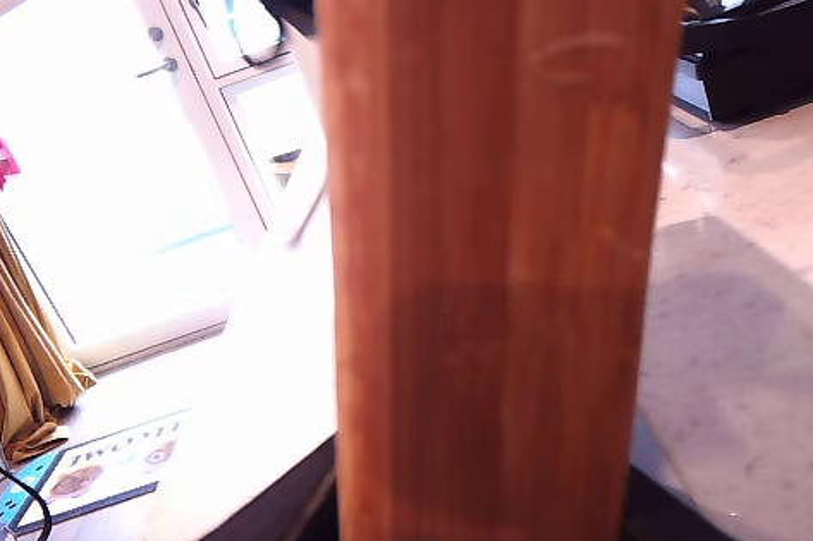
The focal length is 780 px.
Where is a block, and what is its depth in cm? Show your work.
Location: (492, 220)
Endpoints: (336, 288), (647, 288)
Size in pixels = 647 - 336 = 311 px
True size ≈ 3.6 cm
Distance = focal length · true size / size in pixels = 780 · 3.6 / 311 = 9.0 cm
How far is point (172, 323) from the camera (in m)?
2.96
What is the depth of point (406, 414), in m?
0.10
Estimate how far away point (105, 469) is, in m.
2.19
